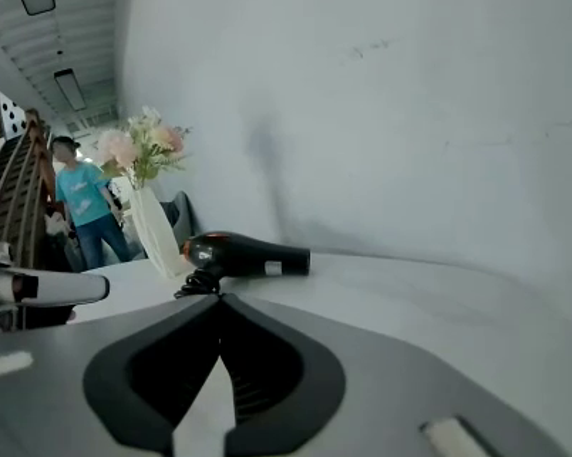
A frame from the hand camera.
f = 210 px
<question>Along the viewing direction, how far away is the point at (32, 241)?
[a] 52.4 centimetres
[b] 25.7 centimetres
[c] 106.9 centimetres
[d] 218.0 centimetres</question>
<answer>c</answer>
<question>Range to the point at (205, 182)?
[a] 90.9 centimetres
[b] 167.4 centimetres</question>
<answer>a</answer>
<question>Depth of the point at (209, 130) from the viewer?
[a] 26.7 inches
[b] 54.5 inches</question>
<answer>a</answer>
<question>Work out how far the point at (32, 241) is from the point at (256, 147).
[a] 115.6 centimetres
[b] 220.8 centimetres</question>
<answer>b</answer>
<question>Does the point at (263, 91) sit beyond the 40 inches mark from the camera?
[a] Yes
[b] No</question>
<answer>b</answer>
